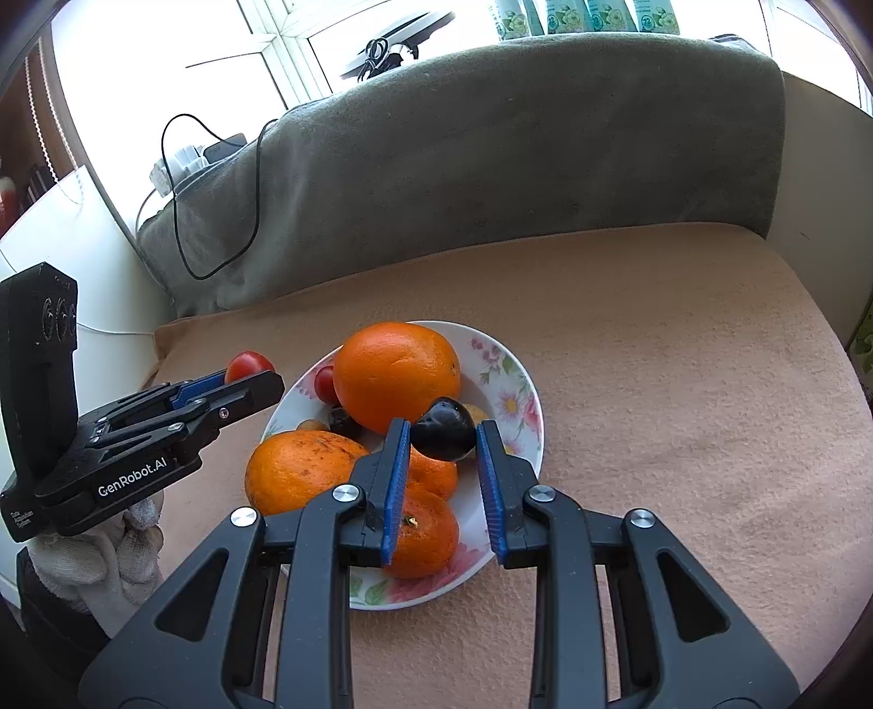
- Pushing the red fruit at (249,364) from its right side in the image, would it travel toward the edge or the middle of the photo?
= the edge
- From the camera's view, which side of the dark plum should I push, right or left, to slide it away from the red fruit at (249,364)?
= left
